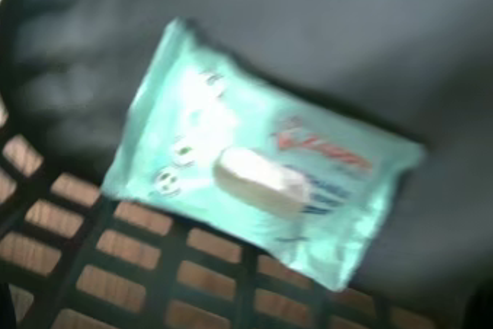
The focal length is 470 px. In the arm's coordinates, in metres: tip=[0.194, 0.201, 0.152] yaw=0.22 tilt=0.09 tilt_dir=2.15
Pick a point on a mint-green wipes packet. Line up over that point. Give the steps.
Mint-green wipes packet: at (262, 169)
Where the gripper would land: (243, 114)
Error right in the image ≈ 0.009 m
Error up in the image ≈ -0.021 m
Image right, in the arm's axes = (cos(yaw), sin(yaw)) = (cos(0.22), sin(0.22)) = (0.976, 0.218)
Image up, in the arm's axes = (-sin(yaw), cos(yaw)) = (-0.218, 0.976)
Move = error right * image right + error up * image up = 0.009 * (0.976, 0.218) + (-0.021) * (-0.218, 0.976) = (0.013, -0.019) m
Goal = tip + move = (0.194, 0.201) + (0.013, -0.019) = (0.207, 0.182) m
Length of the move = sqrt(0.013^2 + (-0.019)^2) = 0.023 m
Lined up before the move (within 0.02 m)? 0.023 >= 0.02, so no
